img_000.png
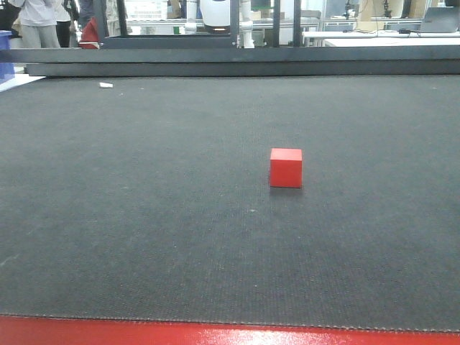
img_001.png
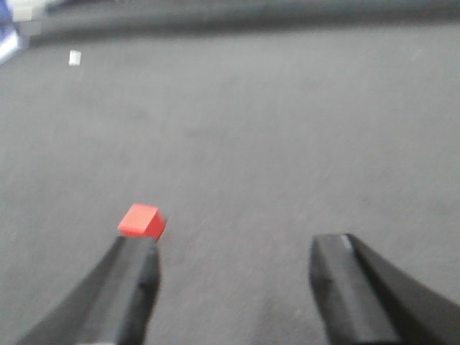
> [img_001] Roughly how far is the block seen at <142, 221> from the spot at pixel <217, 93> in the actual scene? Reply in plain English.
Somewhere around 35.4 cm.
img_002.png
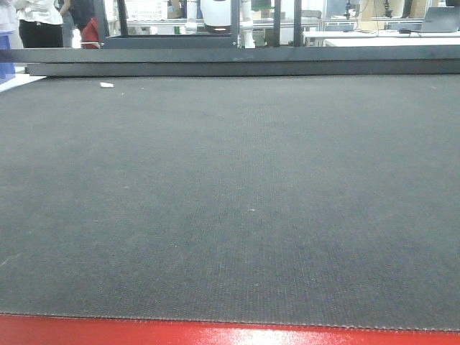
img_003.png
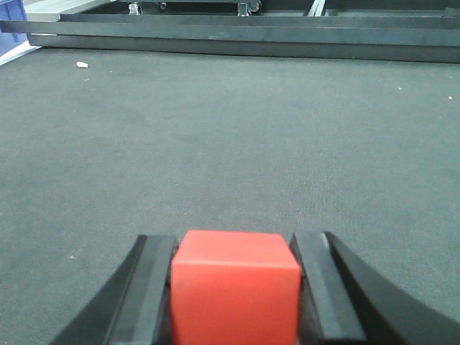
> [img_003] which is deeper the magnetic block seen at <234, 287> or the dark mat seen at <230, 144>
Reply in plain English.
The dark mat, I'd say.
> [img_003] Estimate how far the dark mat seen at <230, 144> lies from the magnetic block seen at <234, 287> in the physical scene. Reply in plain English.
Best guess: 52.0 cm.
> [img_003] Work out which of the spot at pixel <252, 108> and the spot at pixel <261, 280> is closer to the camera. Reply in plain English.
The spot at pixel <261, 280> is closest.
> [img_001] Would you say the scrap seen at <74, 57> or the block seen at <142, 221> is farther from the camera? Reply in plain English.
Farther: the scrap
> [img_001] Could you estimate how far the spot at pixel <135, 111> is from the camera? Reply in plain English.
That's 69.0 cm.
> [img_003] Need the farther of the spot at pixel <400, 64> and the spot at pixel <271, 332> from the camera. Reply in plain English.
The spot at pixel <400, 64> is further.
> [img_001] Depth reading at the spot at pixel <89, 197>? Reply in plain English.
Somewhere near 51.5 cm.
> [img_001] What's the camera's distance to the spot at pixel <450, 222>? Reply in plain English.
It's roughly 40.0 cm from the lens.
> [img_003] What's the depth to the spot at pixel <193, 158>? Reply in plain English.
Maybe 58.2 cm.
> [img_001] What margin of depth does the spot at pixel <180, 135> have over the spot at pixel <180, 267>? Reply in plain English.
Estimated 20.4 cm.
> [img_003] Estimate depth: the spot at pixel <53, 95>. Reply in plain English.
Roughly 82.5 cm.
